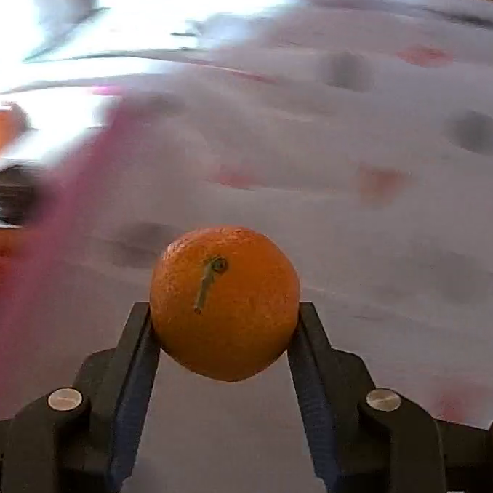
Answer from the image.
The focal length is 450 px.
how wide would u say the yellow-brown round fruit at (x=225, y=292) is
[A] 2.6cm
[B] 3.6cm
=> B
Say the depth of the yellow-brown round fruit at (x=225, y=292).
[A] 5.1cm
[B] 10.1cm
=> B
